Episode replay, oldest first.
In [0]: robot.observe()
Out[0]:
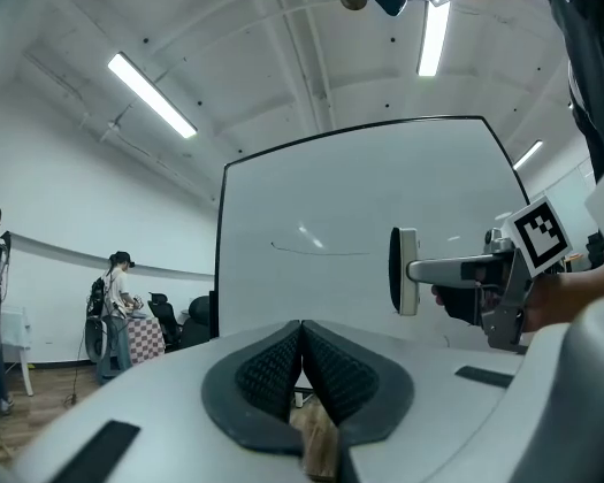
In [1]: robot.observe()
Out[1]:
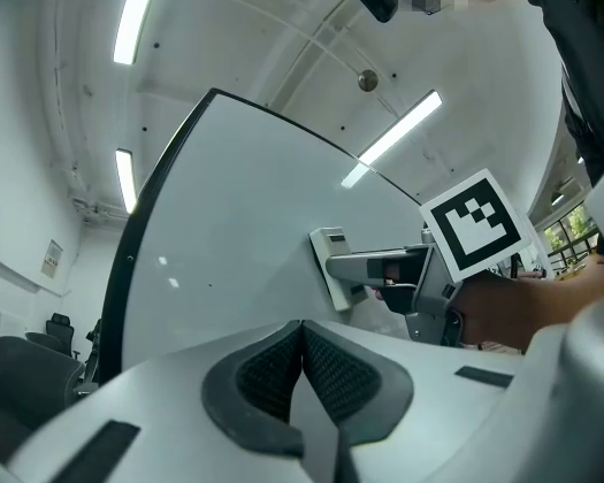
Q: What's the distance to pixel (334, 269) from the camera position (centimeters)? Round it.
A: 21 centimeters from the camera.
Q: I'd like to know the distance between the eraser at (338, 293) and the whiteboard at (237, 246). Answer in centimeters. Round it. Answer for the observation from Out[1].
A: That's roughly 14 centimeters.
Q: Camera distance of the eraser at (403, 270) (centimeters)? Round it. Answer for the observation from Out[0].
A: Close to 20 centimeters.
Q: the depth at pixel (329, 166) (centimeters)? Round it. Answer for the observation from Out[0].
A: The camera is 62 centimeters from pixel (329, 166).
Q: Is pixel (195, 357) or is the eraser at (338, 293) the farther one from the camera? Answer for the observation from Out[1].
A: the eraser at (338, 293)
